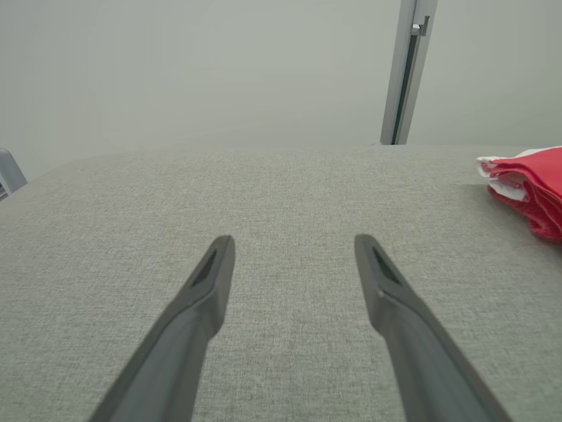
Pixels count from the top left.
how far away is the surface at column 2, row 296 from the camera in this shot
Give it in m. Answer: 0.217 m.
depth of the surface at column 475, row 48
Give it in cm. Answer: 59.4 cm.
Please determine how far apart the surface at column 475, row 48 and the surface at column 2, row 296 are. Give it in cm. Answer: 80.6 cm.
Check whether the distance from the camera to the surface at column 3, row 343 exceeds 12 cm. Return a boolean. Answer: True
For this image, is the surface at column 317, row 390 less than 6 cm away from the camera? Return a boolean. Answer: False
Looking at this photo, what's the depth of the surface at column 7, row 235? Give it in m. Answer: 0.285 m.
